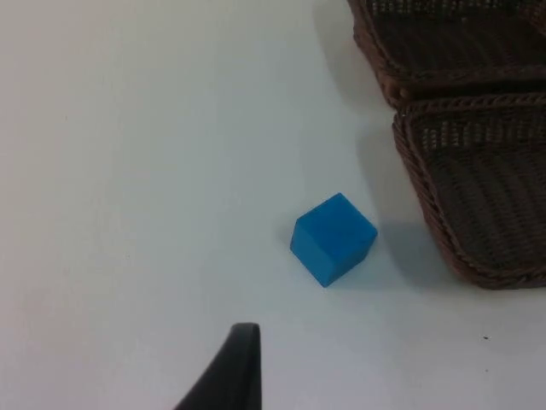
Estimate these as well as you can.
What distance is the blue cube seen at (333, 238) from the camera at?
The blue cube seen at (333, 238) sits about 0.416 m away.
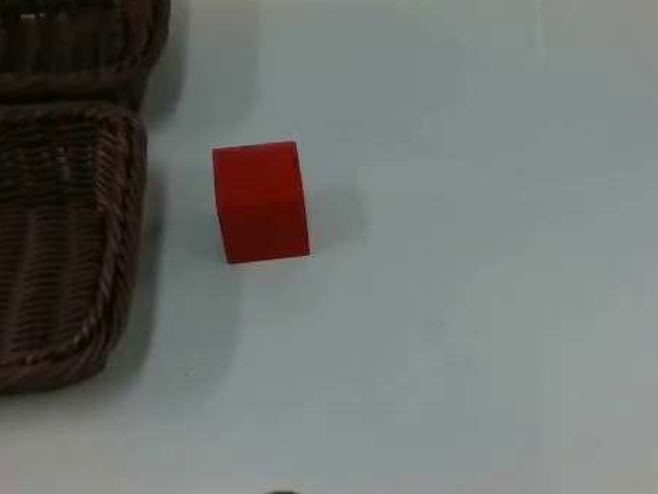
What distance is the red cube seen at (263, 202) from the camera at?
The red cube seen at (263, 202) sits about 0.495 m away.
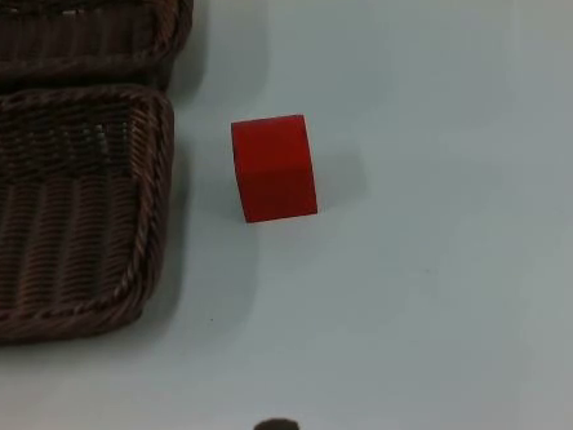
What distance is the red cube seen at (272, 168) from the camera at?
The red cube seen at (272, 168) sits about 0.497 m away.
